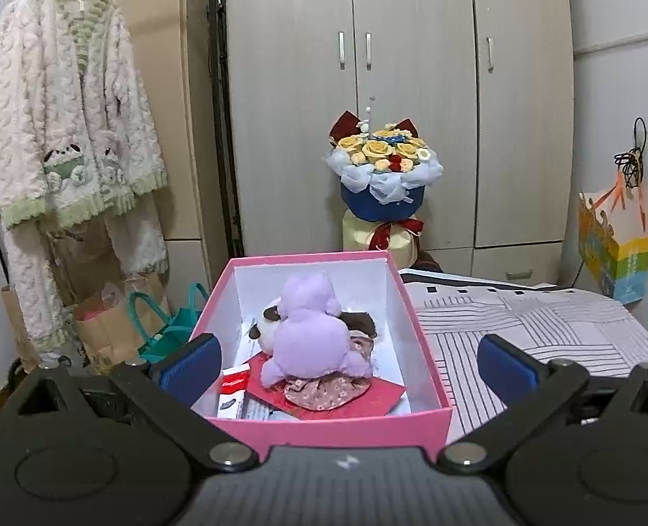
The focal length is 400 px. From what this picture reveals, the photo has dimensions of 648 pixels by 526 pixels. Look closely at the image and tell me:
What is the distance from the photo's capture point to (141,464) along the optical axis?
0.182 feet

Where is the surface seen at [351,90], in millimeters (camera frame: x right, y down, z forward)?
(72, -474, 1030)

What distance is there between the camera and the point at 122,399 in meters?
0.081

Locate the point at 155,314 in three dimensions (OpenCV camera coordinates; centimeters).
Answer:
(-53.3, 16.6, 118.0)

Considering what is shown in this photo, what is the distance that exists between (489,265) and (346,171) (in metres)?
0.654

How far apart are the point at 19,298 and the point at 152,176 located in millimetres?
526

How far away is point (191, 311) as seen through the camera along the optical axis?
1.069 m

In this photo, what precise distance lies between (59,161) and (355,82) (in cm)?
80.2

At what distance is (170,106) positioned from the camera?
1.138m

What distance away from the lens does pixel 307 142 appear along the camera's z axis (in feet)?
3.564

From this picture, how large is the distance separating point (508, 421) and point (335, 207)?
1108mm

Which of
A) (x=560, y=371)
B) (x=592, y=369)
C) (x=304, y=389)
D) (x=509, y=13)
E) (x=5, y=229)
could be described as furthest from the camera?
(x=509, y=13)

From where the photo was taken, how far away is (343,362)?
14.24 inches

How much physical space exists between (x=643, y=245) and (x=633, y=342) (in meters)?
0.413

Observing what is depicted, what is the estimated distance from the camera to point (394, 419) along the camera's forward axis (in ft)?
0.799

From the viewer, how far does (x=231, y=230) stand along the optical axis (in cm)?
142.0

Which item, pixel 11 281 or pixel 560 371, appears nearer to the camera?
pixel 560 371

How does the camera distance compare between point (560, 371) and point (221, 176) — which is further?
point (221, 176)

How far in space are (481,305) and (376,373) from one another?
0.765 feet

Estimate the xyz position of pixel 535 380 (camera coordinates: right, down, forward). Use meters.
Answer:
(0.055, 0.032, 0.092)

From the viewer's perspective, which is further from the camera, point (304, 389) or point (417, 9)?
point (417, 9)

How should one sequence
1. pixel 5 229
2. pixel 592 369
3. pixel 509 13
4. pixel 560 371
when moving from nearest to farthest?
pixel 560 371 → pixel 592 369 → pixel 5 229 → pixel 509 13

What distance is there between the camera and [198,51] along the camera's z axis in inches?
45.35
